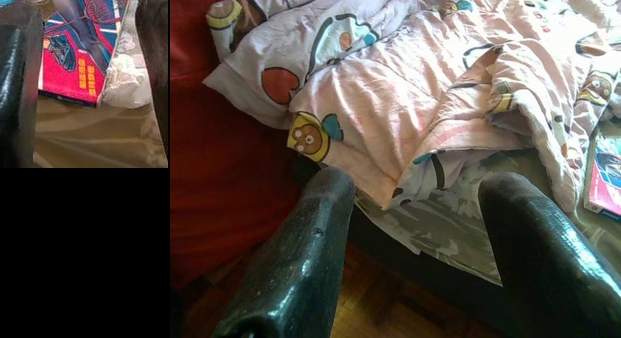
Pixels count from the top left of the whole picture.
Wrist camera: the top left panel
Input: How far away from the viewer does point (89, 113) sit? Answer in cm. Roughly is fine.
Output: 29 cm
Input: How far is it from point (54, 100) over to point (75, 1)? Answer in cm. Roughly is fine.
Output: 10 cm
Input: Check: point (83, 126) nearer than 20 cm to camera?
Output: nope
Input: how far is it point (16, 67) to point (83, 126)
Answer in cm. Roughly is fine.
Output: 23 cm
